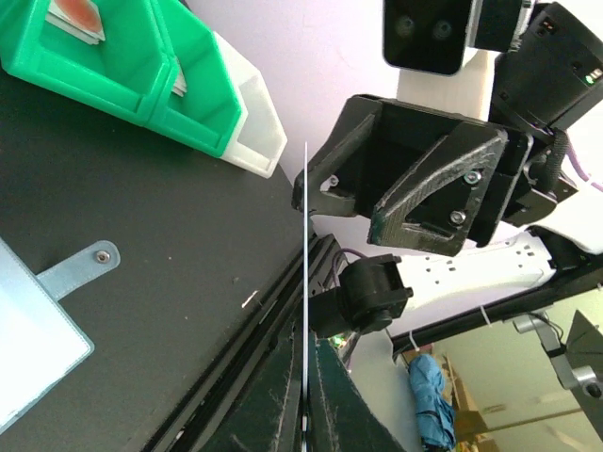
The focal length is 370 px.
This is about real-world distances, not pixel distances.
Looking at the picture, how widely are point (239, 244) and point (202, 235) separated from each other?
7.0cm

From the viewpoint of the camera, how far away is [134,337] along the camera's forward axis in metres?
0.287

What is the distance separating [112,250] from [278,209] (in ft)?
1.253

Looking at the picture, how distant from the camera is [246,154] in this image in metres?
0.514

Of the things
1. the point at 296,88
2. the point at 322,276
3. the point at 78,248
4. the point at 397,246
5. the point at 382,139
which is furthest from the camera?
the point at 296,88

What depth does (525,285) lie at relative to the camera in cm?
47.2

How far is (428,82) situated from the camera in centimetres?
19.3

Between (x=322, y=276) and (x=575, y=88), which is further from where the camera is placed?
(x=322, y=276)

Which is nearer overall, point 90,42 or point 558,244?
point 90,42

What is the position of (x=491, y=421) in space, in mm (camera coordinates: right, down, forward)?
(1608, 1642, 3122)

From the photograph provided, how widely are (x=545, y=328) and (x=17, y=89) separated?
892 mm

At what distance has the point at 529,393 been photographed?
296.0 cm

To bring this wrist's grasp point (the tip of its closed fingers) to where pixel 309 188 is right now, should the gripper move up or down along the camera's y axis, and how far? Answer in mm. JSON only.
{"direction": "up", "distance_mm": 50}

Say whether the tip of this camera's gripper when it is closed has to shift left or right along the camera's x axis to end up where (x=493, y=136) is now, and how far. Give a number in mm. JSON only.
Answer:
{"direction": "right", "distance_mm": 83}

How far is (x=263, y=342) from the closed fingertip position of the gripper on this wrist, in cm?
34.4

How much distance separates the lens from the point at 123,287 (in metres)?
0.299

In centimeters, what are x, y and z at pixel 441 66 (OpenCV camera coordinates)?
(6.7, -7.9, 17.8)

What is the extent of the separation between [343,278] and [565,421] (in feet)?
11.587

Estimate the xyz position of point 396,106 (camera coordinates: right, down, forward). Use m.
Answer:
(0.048, -0.063, 0.190)

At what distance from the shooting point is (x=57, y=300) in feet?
0.819

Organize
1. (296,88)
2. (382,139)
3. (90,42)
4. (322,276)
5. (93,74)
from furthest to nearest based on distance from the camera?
(296,88)
(322,276)
(90,42)
(93,74)
(382,139)

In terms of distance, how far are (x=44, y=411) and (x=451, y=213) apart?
0.255 m

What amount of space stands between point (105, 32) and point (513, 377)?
3495mm

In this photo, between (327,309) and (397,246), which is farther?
(327,309)

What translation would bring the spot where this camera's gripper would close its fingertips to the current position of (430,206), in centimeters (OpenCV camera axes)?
(6.2, -4.4, 8.6)

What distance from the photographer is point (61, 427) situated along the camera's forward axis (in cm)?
21.9

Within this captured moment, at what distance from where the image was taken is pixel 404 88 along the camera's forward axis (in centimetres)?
20.1
